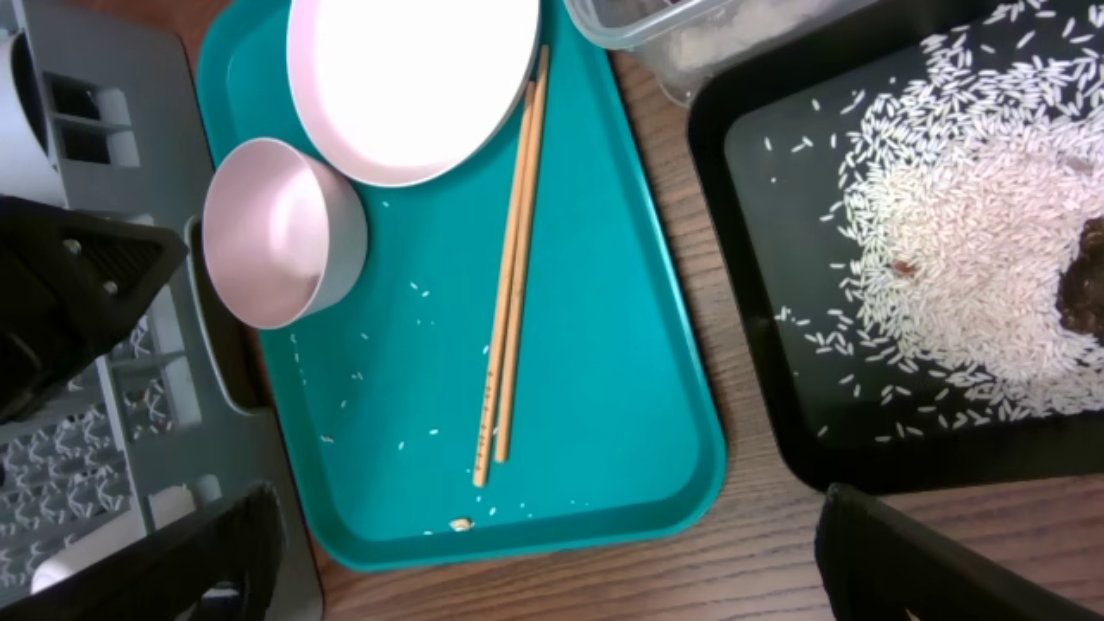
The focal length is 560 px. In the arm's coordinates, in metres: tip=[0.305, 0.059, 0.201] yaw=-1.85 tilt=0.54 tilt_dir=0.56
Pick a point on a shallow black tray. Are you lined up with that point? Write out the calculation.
Shallow black tray: at (1053, 447)
Spot straight below the gripper: (717, 349)
Offset right in the picture: about 0.133 m
Offset up in the picture: about -0.029 m
Picture right, in the arm's axes = (cos(yaw), sin(yaw)) = (cos(-1.85), sin(-1.85)) = (-0.276, -0.961)
Picture up, in the arm's axes = (-sin(yaw), cos(yaw)) = (0.961, -0.276)
Move = offset right * picture right + offset up * picture up = 0.133 * (-0.276, -0.961) + (-0.029) * (0.961, -0.276) = (-0.065, -0.120) m
Goal = tip + move = (0.305, 0.059) + (-0.065, -0.120) = (0.240, -0.061) m
Length of the move = sqrt((-0.065)^2 + (-0.120)^2) = 0.136 m
Lined up (within 0.02 m)? 0.136 >= 0.02, so no
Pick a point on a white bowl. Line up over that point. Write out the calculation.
White bowl: at (285, 226)
Spot straight below the gripper: (717, 349)
Offset right in the picture: about -0.296 m
Offset up in the picture: about 0.069 m
Picture right, in the arm's axes = (cos(yaw), sin(yaw)) = (cos(-1.85), sin(-1.85)) = (-0.276, -0.961)
Picture up, in the arm's axes = (-sin(yaw), cos(yaw)) = (0.961, -0.276)
Move = offset right * picture right + offset up * picture up = -0.296 * (-0.276, -0.961) + 0.069 * (0.961, -0.276) = (0.148, 0.265) m
Goal = tip + move = (0.305, 0.059) + (0.148, 0.265) = (0.453, 0.324) m
Length of the move = sqrt(0.148^2 + 0.265^2) = 0.304 m
Already lined up (within 0.02 m)? 0.304 >= 0.02, so no
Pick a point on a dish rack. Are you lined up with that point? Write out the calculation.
Dish rack: at (144, 430)
Spot straight below the gripper: (717, 349)
Offset right in the picture: about -0.340 m
Offset up in the picture: about -0.063 m
Picture right, in the arm's axes = (cos(yaw), sin(yaw)) = (cos(-1.85), sin(-1.85)) = (-0.276, -0.961)
Picture up, in the arm's axes = (-sin(yaw), cos(yaw)) = (0.961, -0.276)
Move = offset right * picture right + offset up * picture up = -0.340 * (-0.276, -0.961) + (-0.063) * (0.961, -0.276) = (0.033, 0.344) m
Goal = tip + move = (0.305, 0.059) + (0.033, 0.344) = (0.338, 0.403) m
Length of the move = sqrt(0.033^2 + 0.344^2) = 0.346 m
Lined up (within 0.02 m)? 0.346 >= 0.02, so no
